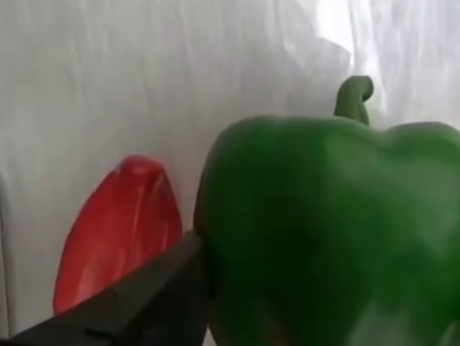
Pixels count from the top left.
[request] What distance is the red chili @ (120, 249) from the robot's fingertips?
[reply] 6.7 centimetres
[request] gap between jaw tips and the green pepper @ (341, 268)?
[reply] 2.8 centimetres
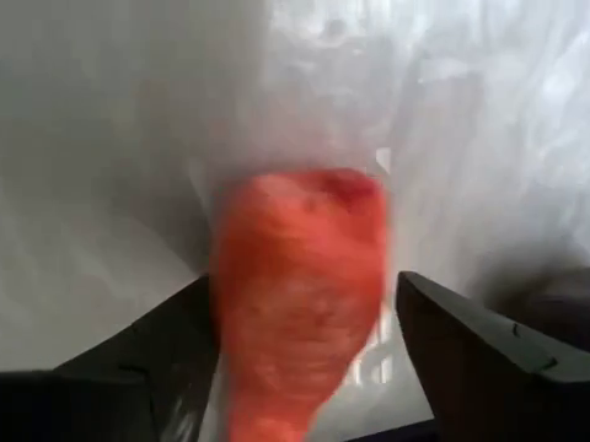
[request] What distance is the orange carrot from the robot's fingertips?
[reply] 2.6 centimetres
